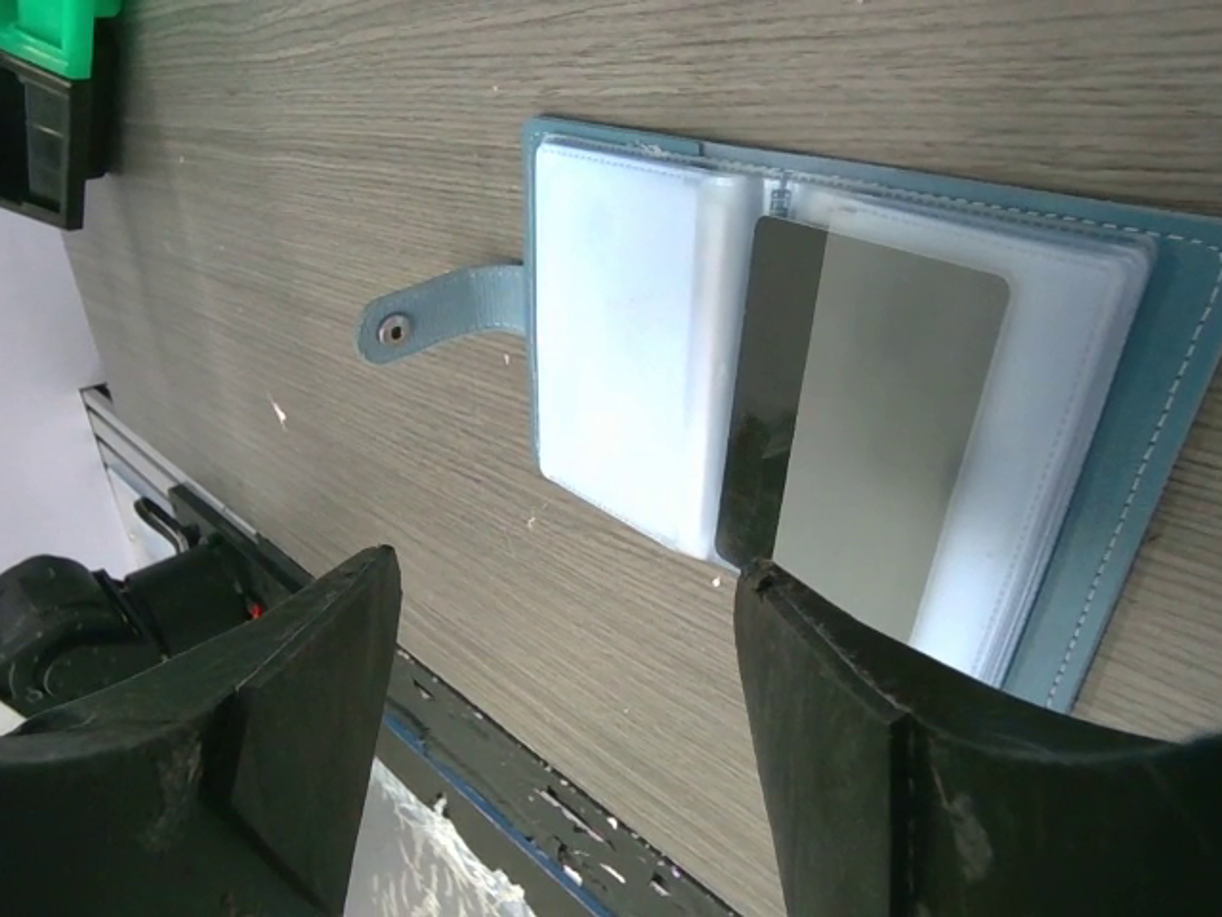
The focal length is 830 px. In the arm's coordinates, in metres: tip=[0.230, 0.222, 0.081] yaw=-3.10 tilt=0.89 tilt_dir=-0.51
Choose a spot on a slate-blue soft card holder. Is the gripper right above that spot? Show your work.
Slate-blue soft card holder: at (1211, 249)
Where the gripper would land: (761, 466)
Error right in the image ~ 0.069 m
Error up in the image ~ 0.058 m
Image right, in the arm's axes = (cos(yaw), sin(yaw)) = (cos(-3.10), sin(-3.10)) = (-0.999, -0.042)
Image up, in the arm's axes = (-sin(yaw), cos(yaw)) = (0.042, -0.999)
Move = error right * image right + error up * image up = 0.069 * (-0.999, -0.042) + 0.058 * (0.042, -0.999) = (-0.066, -0.061) m
Target = tip + move = (0.230, 0.222) + (-0.066, -0.061) = (0.164, 0.161) m
Distance to move = sqrt((-0.066)**2 + (-0.061)**2) = 0.090 m
Lined up (within 0.02 m)? 0.090 >= 0.02, so no
